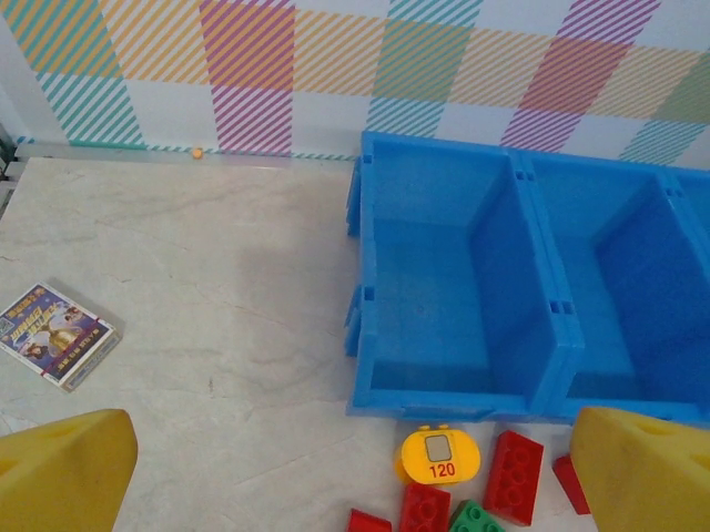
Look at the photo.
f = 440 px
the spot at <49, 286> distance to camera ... 38.4 centimetres
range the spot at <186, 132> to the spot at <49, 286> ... 23.1 centimetres
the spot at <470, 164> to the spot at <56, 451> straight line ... 41.0 centimetres
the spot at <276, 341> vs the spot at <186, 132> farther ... the spot at <186, 132>
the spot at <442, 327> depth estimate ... 43.1 centimetres
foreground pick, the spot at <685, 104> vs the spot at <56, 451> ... the spot at <56, 451>
